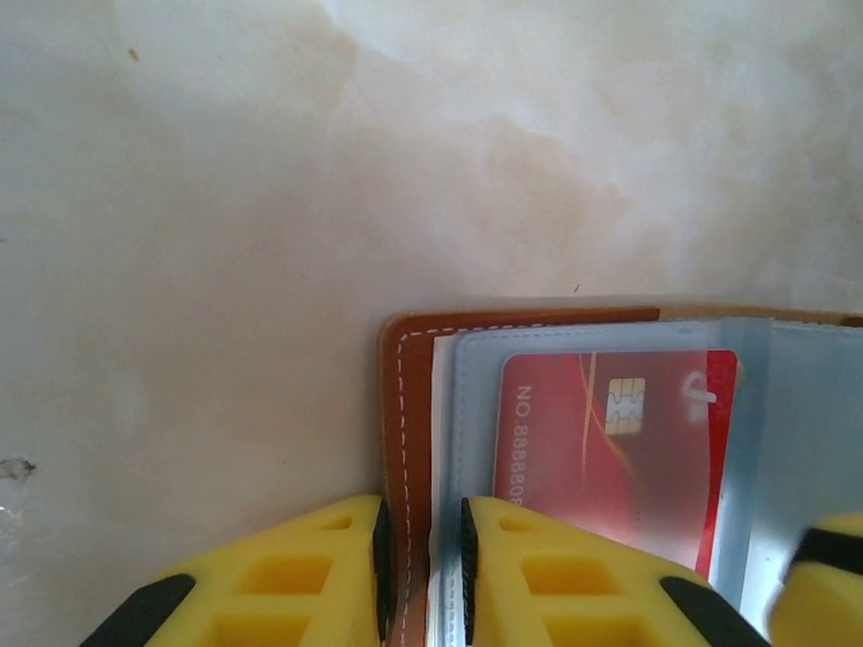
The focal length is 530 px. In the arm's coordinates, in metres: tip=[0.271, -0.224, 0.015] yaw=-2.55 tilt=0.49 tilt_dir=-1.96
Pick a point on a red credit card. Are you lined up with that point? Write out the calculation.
Red credit card: at (612, 438)
Going straight down, the gripper lands at: (427, 521)
Offset right in the image ≈ 0.036 m
Offset up in the image ≈ 0.012 m
Image right, in the arm's axes = (cos(yaw), sin(yaw)) = (cos(-2.55), sin(-2.55)) = (-0.830, -0.558)
Image up, in the arm's axes = (-sin(yaw), cos(yaw)) = (0.558, -0.830)
Move = offset right × image right + offset up × image up = 0.036 × (-0.830, -0.558) + 0.012 × (0.558, -0.830) = (-0.023, -0.030) m
Target = tip + move = (0.271, -0.224) + (-0.023, -0.030) = (0.248, -0.254) m
Length of the move = √((-0.023)² + (-0.030)²) = 0.038 m
Lined up (within 0.02 m)? 0.038 ≥ 0.02, so no
